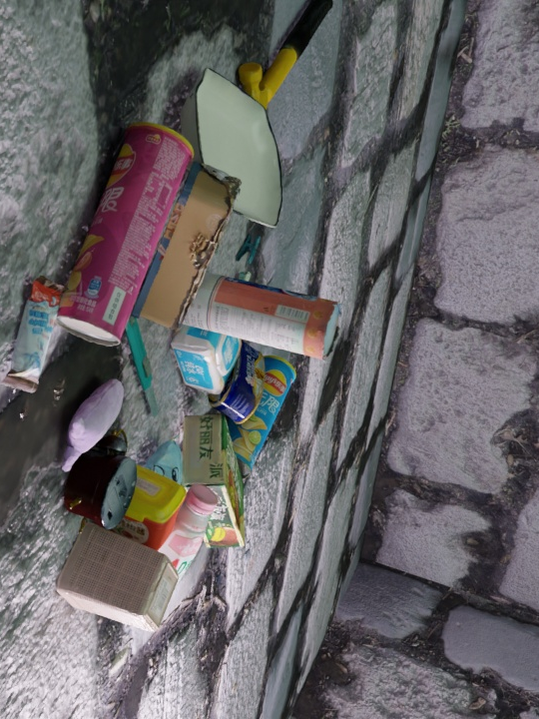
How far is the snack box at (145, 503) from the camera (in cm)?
111.3
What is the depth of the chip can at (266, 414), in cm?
151.1
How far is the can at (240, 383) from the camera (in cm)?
130.2
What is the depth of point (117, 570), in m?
1.028
